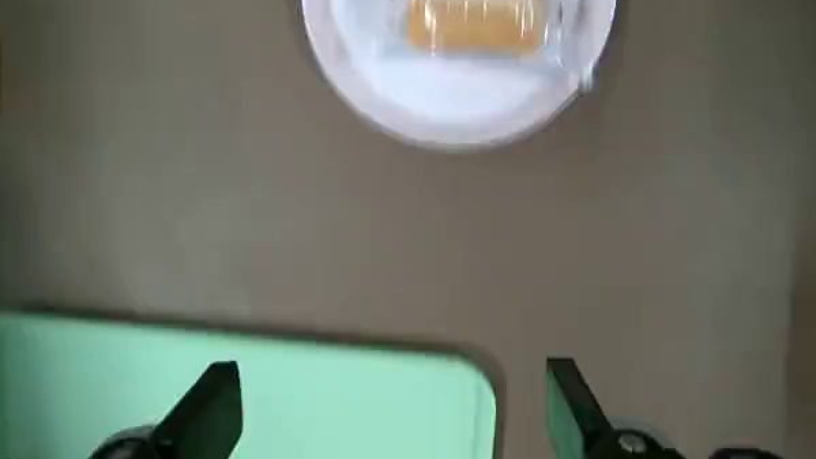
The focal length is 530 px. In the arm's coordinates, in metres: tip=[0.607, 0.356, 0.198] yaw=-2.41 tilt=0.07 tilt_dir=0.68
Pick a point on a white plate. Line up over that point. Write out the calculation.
White plate: at (432, 104)
Spot straight below the gripper: (434, 228)
Offset right in the picture ≈ -0.001 m
Offset up in the picture ≈ 0.080 m
Picture right, in the arm's axes = (cos(yaw), sin(yaw)) = (cos(-2.41), sin(-2.41)) = (-0.744, -0.668)
Picture up, in the arm's axes = (-sin(yaw), cos(yaw)) = (0.668, -0.744)
Move = offset right × picture right + offset up × picture up = -0.001 × (-0.744, -0.668) + 0.080 × (0.668, -0.744) = (0.054, -0.059) m
Goal = tip + move = (0.607, 0.356) + (0.054, -0.059) = (0.661, 0.297) m
Distance to move = √(0.054² + (-0.059)²) = 0.080 m
Lined up before moving (within 0.02 m)? 0.080 ≥ 0.02, so no
